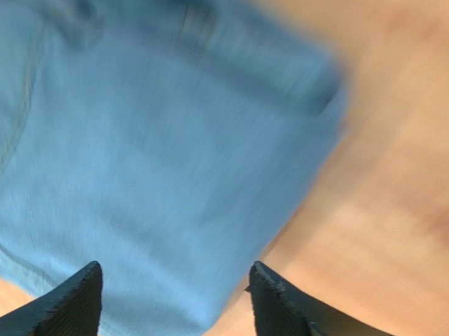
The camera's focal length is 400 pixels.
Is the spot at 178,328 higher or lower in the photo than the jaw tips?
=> In the photo, the spot at 178,328 appears lower than the jaw tips.
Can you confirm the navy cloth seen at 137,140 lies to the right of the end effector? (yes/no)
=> No
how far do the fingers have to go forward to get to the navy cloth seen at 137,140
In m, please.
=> Roughly 0.096 m ahead of the tips.
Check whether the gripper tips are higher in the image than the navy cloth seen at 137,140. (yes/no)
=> No.
